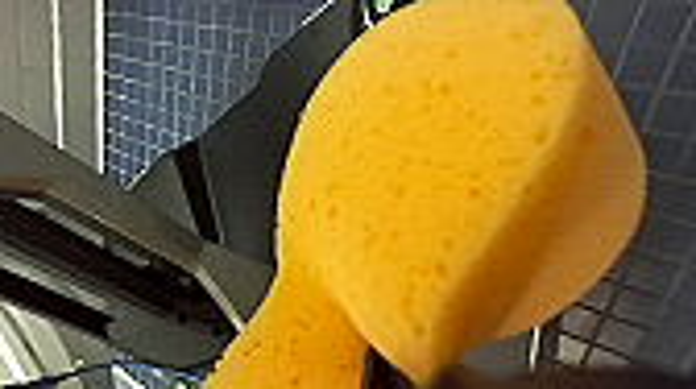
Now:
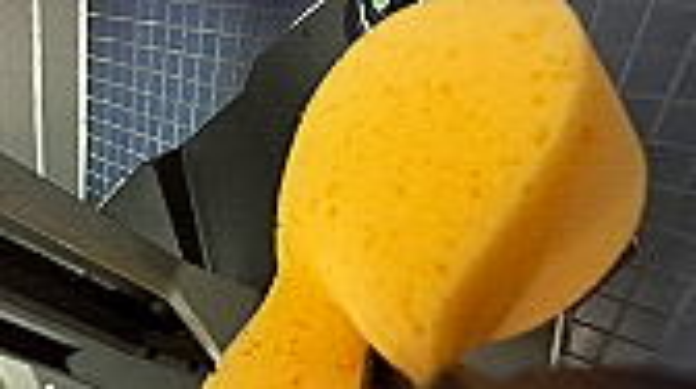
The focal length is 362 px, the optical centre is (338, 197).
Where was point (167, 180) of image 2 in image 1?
[187, 171]
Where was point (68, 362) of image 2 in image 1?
[107, 328]
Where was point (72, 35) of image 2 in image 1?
[89, 31]
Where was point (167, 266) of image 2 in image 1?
[193, 246]
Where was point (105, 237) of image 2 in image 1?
[141, 219]
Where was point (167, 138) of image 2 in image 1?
[184, 132]
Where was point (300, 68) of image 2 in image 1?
[310, 65]
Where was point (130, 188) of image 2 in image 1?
[150, 179]
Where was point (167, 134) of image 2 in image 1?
[183, 128]
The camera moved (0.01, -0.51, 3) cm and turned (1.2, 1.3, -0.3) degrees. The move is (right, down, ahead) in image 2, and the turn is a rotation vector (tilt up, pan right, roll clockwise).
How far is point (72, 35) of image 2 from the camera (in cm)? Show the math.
In image 1: (89, 31)
Lens distortion: small
With the camera's turn undone = (89, 31) rotated by (-1.2, -1.3, 0.3) degrees = (80, 36)
Shift in x = 80 - 72 = 8 px, too small to triangulate
Depth by eye ≈ 94.0 cm
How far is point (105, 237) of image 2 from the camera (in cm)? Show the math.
In image 1: (141, 219)
Lens distortion: small
With the camera's turn undone = (141, 219) rotated by (-1.2, -1.3, 0.3) degrees = (130, 226)
Shift in x = 130 - 105 = 25 px
Pixels from centre = 130 - 338 = -208 px
Depth = (focal length * move right - pixels from centre * move ahead) / shift = (362 * 0.01 - (-208) * 3) / 25 = (3.62 - (-624)) / 25 = 627.62 / 25 = 25.1 cm
